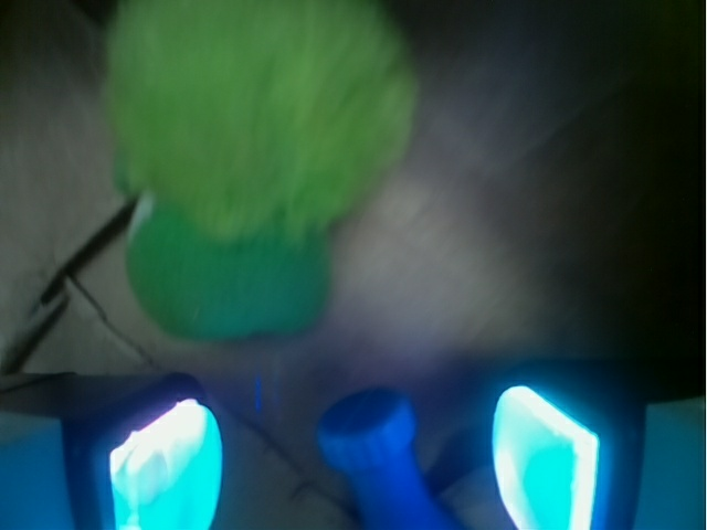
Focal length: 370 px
Please report the distance between the lens and the surface at (471, 436). Give it in cm. Leave out the unit. -> 8.5
From the surface at (396, 201), how far is the surface at (402, 208), in cm? Leave out the unit. -> 0.2
Given 4.2 cm, is the surface at (429, 381) nearer the camera than that? -> Nope.
Estimate the camera's range to the surface at (283, 383). Give it in cm. Leave out the unit. -> 8.7
Please report the distance between the lens and the surface at (76, 144). Give it in cm. Leave out the unit. -> 7.7
distance from camera to the surface at (347, 375), in cm? Leave out the unit. -> 8.7
